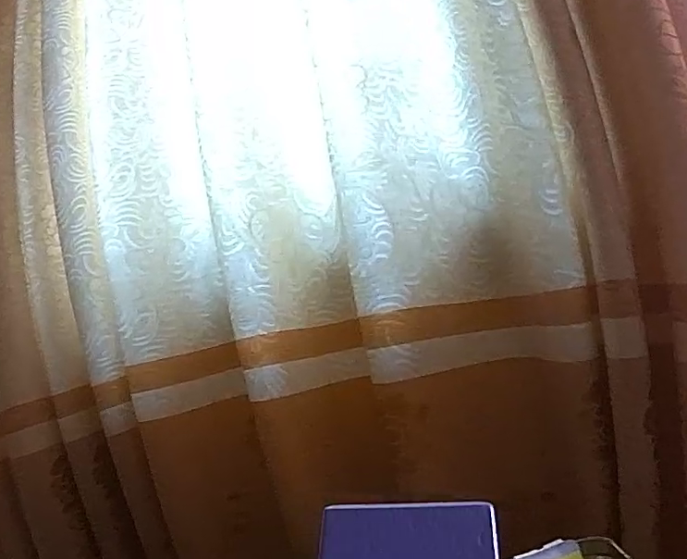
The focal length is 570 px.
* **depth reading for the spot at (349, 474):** 57 centimetres.
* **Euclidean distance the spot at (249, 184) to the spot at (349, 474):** 33 centimetres.
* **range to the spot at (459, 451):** 53 centimetres.
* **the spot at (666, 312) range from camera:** 43 centimetres.
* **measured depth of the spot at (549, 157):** 48 centimetres.
